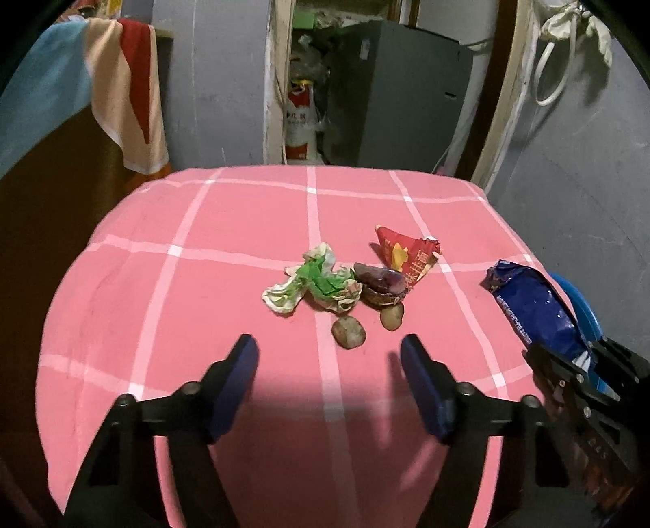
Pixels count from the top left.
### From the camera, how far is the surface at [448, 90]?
76.3cm

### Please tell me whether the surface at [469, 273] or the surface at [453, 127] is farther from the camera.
the surface at [453, 127]

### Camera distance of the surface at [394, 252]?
16.8cm

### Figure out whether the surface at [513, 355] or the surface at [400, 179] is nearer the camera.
the surface at [513, 355]

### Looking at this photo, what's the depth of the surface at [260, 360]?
12.1cm

